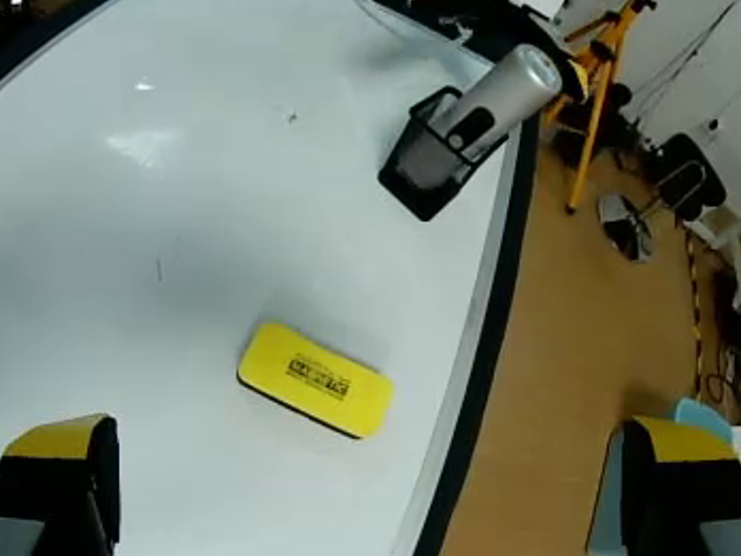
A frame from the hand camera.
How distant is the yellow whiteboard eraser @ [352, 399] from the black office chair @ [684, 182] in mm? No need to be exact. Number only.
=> 1629
